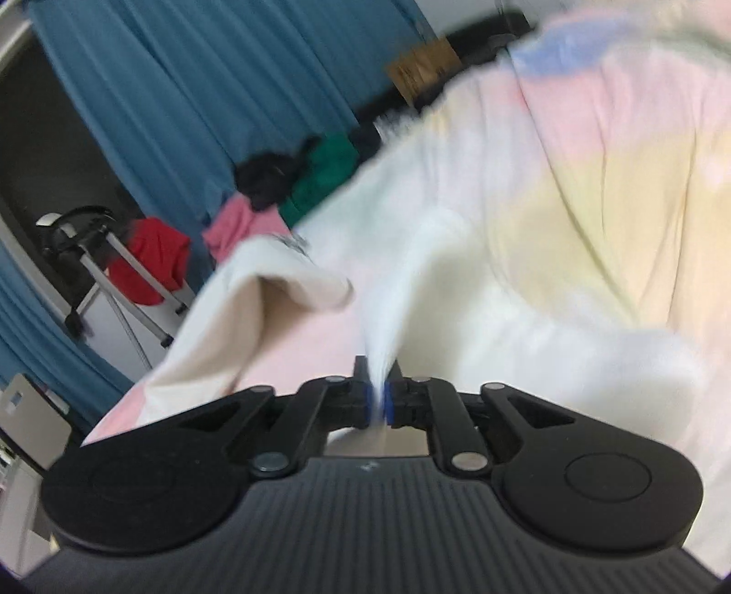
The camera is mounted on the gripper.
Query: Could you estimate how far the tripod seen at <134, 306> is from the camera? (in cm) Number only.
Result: 90.4
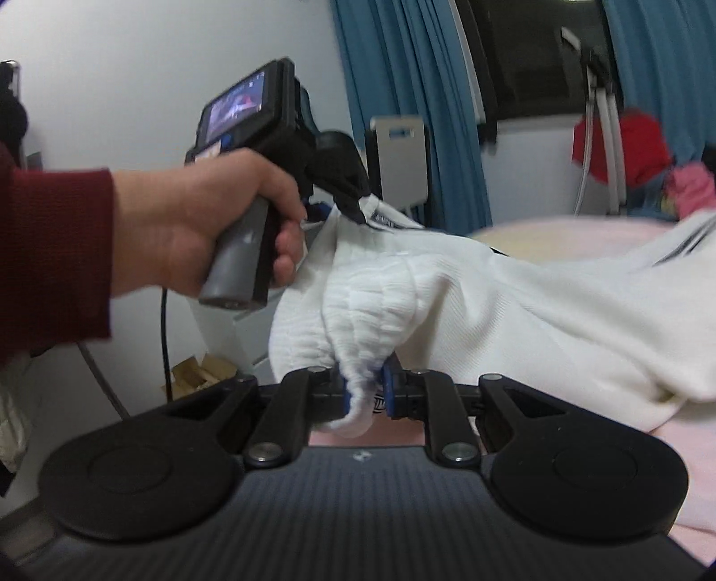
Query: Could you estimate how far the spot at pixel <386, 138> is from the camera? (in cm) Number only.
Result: 120.4
